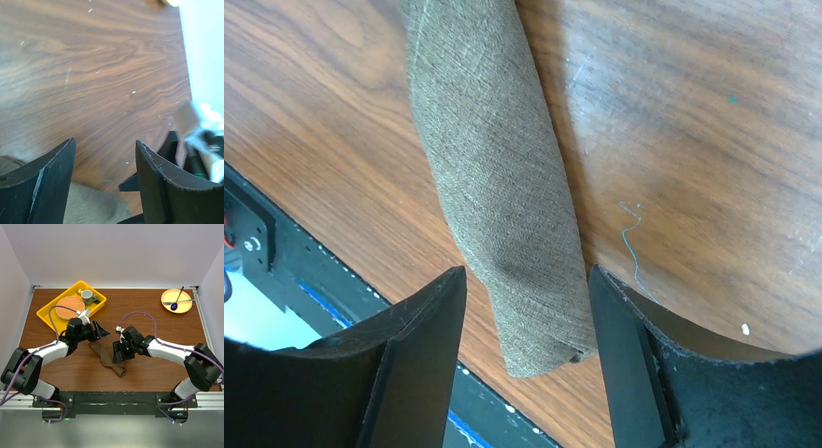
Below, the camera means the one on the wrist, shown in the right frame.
<question>Which one is farther, camera-wise: the napkin at (x=495, y=186) or the surface at (x=638, y=318)?</question>
<answer>The napkin at (x=495, y=186)</answer>
<question>Which one is farther, camera-wise: the surface at (x=523, y=296) or the surface at (x=617, y=365)?</question>
<answer>The surface at (x=523, y=296)</answer>
<question>Which one is farther, camera-wise: the surface at (x=447, y=374) or the surface at (x=467, y=361)?</question>
<answer>The surface at (x=467, y=361)</answer>
<question>Estimate the distance from the camera to the surface at (x=629, y=121).</question>
<answer>About 0.148 meters</answer>
<question>What's the camera's distance to the surface at (x=445, y=34)?</question>
<answer>About 0.139 meters</answer>
<question>Determine the distance from the surface at (x=447, y=374) to the napkin at (x=495, y=186).</question>
<answer>About 0.075 meters</answer>
